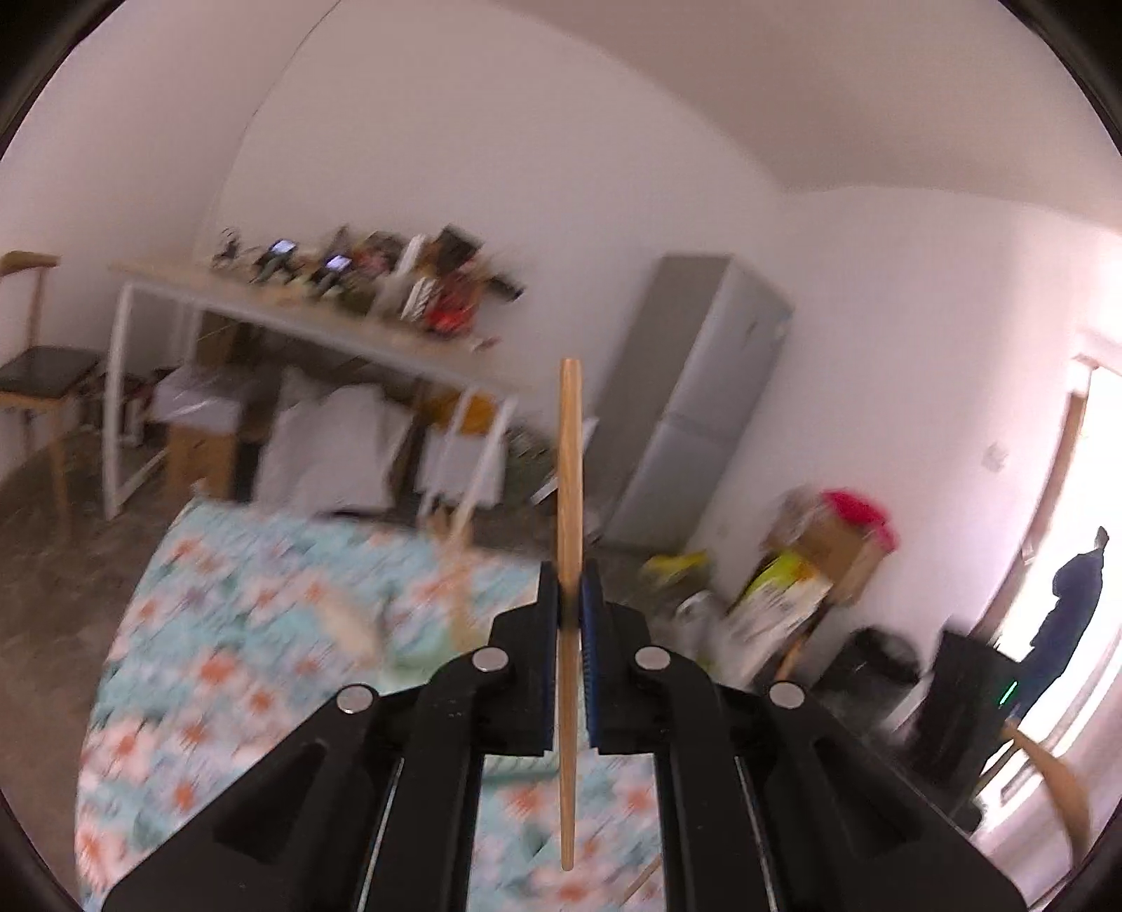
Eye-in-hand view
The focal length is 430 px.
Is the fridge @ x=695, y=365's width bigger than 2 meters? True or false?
False.
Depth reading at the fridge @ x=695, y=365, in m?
Approx. 1.93 meters.
